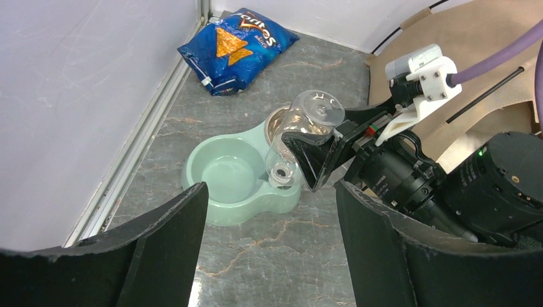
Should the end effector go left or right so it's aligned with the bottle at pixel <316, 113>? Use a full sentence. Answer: With the gripper as reference, the bottle at pixel <316, 113> sits to the right.
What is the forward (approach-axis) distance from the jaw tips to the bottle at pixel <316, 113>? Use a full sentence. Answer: In the gripper's forward direction, the gap from the tips to the bottle at pixel <316, 113> measures 6.3 inches.
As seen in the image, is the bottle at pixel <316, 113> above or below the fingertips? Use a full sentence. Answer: The bottle at pixel <316, 113> appears above the fingertips in the image.
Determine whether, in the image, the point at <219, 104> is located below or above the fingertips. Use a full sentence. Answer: In the image, the point at <219, 104> is above the fingertips.
